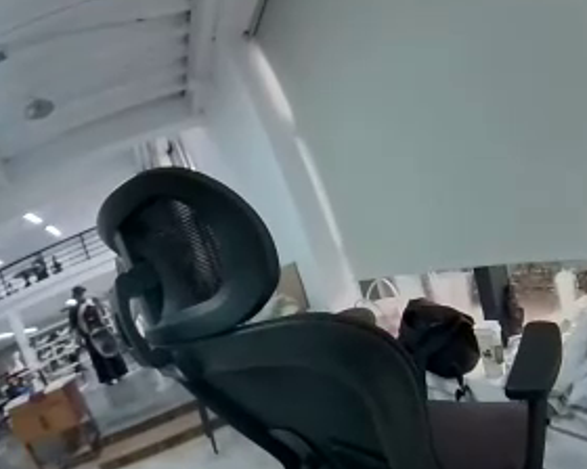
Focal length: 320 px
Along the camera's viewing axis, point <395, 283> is 1.80 meters out.
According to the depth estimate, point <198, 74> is 2.58 meters from the camera.
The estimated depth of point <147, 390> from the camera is 2.66 meters.
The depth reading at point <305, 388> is 0.39 meters.
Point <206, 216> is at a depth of 0.29 meters.
